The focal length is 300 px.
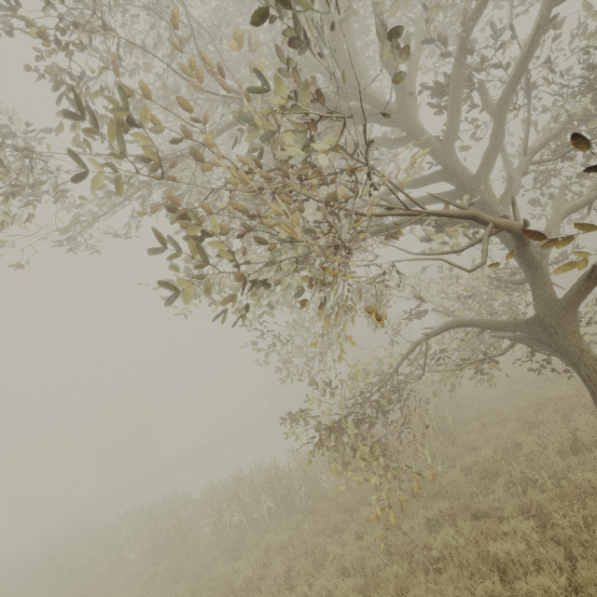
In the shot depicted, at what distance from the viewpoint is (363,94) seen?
6.44m

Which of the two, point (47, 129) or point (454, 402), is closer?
point (47, 129)

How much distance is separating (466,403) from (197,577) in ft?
41.2

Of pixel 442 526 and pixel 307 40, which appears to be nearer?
pixel 307 40

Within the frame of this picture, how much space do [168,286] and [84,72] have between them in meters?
3.16

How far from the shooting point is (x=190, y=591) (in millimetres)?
8430

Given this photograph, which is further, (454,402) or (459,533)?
(454,402)

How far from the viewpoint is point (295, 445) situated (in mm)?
25391

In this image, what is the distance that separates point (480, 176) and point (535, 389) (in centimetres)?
963

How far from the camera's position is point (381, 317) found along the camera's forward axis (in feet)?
7.79

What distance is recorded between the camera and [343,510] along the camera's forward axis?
927 centimetres

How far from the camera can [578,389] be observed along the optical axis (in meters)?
10.0

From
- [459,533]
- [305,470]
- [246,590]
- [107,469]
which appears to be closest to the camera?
[459,533]

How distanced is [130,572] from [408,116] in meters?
17.7

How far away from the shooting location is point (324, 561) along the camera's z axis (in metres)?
7.60

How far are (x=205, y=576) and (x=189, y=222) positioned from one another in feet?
36.4

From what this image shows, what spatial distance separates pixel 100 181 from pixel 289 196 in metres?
1.69

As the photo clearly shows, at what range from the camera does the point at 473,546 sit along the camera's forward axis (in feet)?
19.1

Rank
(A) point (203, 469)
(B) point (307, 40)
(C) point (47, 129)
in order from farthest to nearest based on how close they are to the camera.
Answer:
(A) point (203, 469) > (C) point (47, 129) > (B) point (307, 40)

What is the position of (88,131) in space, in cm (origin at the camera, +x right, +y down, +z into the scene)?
(-173, -137, 246)
